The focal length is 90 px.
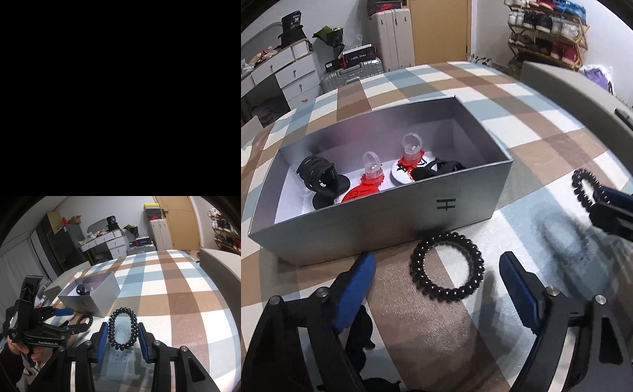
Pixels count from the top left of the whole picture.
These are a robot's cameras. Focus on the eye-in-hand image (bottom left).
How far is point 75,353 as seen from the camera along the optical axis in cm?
6.4

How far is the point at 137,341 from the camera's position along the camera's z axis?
0.139 meters

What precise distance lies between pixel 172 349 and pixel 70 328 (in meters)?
0.155

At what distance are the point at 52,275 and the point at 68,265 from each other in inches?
39.03

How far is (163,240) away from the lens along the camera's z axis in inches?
47.18

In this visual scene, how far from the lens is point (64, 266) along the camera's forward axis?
201.0cm

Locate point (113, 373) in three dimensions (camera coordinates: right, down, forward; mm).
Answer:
(-15, 108, 107)

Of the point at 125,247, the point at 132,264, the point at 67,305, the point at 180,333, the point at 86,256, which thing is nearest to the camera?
the point at 180,333

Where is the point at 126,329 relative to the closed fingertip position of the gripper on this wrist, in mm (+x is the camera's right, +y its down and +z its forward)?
(6, 15, 35)

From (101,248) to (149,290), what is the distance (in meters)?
2.183

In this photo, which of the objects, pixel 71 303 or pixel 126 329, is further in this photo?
pixel 71 303

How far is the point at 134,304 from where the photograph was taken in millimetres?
205

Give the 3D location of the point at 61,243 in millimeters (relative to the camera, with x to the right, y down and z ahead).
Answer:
(-1460, -1358, 1519)

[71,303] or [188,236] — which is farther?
[188,236]

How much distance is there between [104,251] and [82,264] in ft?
4.841

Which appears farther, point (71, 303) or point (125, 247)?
point (125, 247)

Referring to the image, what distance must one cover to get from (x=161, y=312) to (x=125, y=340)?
0.274 ft

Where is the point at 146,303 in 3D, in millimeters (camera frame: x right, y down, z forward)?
(49, 5, 197)

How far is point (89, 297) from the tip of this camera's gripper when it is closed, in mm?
88

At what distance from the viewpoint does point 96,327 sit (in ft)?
0.625

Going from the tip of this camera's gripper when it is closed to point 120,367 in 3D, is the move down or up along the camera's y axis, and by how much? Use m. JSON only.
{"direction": "down", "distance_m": 0.062}

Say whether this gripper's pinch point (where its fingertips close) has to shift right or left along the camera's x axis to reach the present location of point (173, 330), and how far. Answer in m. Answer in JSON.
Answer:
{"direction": "right", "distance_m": 0.080}

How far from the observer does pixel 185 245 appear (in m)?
1.481

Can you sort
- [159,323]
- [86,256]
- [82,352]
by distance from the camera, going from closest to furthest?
[82,352] → [159,323] → [86,256]

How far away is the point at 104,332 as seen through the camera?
3.73 inches

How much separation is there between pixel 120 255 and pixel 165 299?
1691 millimetres

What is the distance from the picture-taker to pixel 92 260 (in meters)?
1.935
